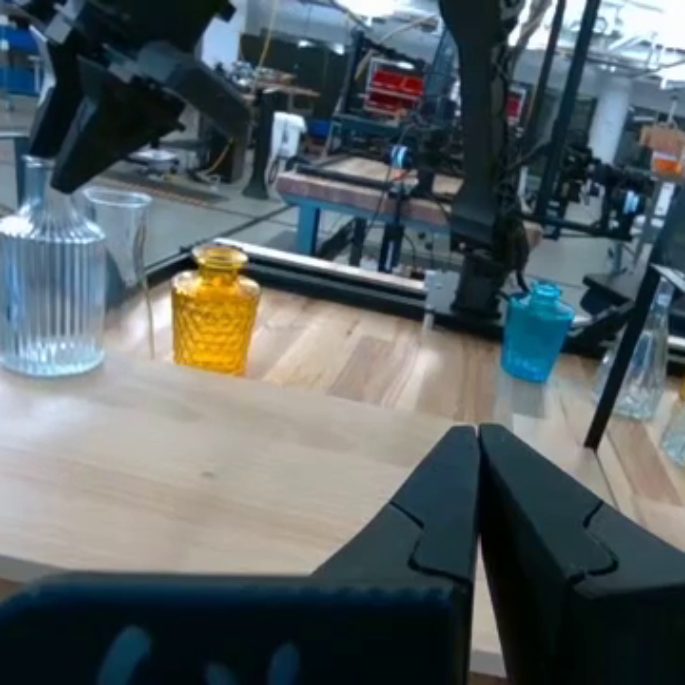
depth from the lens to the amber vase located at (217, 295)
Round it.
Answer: 51 centimetres
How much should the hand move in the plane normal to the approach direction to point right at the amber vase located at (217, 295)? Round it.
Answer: 18 centimetres to the left and 8 centimetres down
